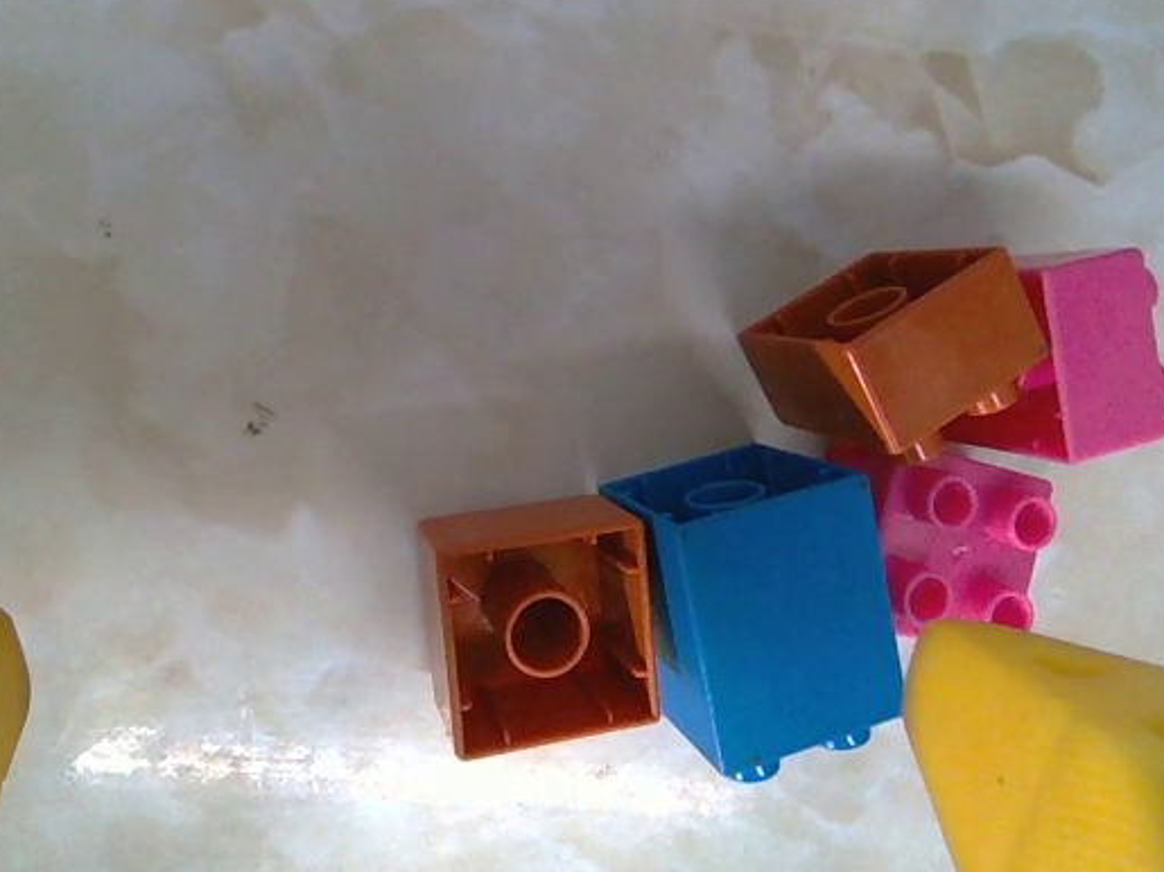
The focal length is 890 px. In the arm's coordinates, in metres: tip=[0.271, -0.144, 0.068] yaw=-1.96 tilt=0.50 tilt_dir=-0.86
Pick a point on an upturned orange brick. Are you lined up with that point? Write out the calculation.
Upturned orange brick: at (539, 624)
Going straight down, the gripper lands at: (382, 539)
Offset right in the image ≈ 0.022 m
Offset up in the image ≈ -0.011 m
Image right, in the arm's axes = (cos(yaw), sin(yaw)) = (cos(-1.96), sin(-1.96)) = (-0.379, -0.925)
Image up, in the arm's axes = (-sin(yaw), cos(yaw)) = (0.925, -0.379)
Move = offset right × image right + offset up × image up = 0.022 × (-0.379, -0.925) + (-0.011) × (0.925, -0.379) = (-0.019, -0.016) m
New position = tip + move = (0.271, -0.144) + (-0.019, -0.016) = (0.252, -0.160) m
Length of the move = √((-0.019)² + (-0.016)²) = 0.025 m
Lined up (within 0.02 m)? 0.025 ≥ 0.02, so no
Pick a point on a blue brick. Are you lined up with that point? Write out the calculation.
Blue brick: at (760, 604)
Going straight down, the gripper lands at: (382, 539)
Offset right in the image ≈ 0.049 m
Offset up in the image ≈ -0.005 m
Image right, in the arm's axes = (cos(yaw), sin(yaw)) = (cos(-1.96), sin(-1.96)) = (-0.379, -0.925)
Image up, in the arm's axes = (-sin(yaw), cos(yaw)) = (0.925, -0.379)
Move = offset right × image right + offset up × image up = 0.049 × (-0.379, -0.925) + (-0.005) × (0.925, -0.379) = (-0.023, -0.043) m
New position = tip + move = (0.271, -0.144) + (-0.023, -0.043) = (0.248, -0.187) m
Length of the move = √((-0.023)² + (-0.043)²) = 0.049 m
Lined up (within 0.02 m)? 0.049 ≥ 0.02, so no
